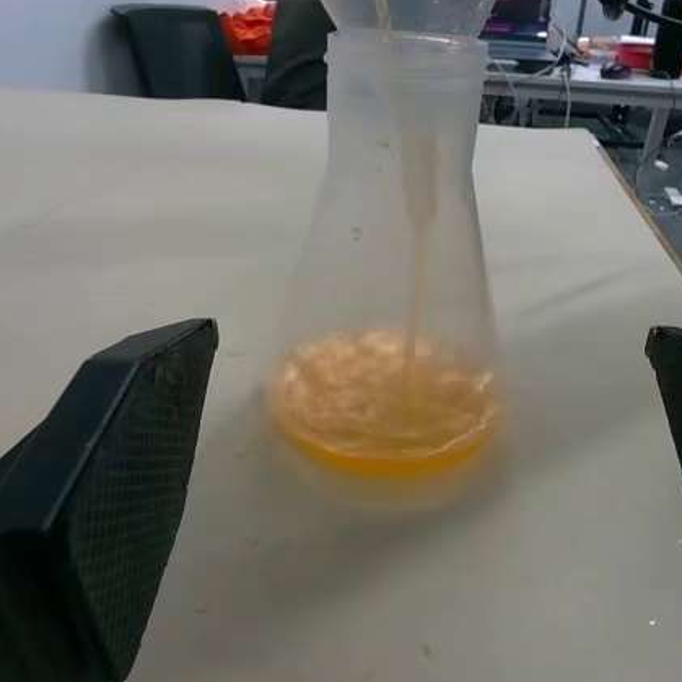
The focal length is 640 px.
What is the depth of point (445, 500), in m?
0.205
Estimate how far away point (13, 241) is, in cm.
37.0
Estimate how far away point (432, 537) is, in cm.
19.2
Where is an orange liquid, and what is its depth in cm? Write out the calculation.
Pixel: (365, 417)
Opposite edges: (271, 403), (498, 403)
Size in pixels = 498 - 271 = 227 px
Physical size ≈ 8.5 cm
Distance = focal length × physical size / size in pixels = 640 × 8.5 / 227 = 24.0 cm
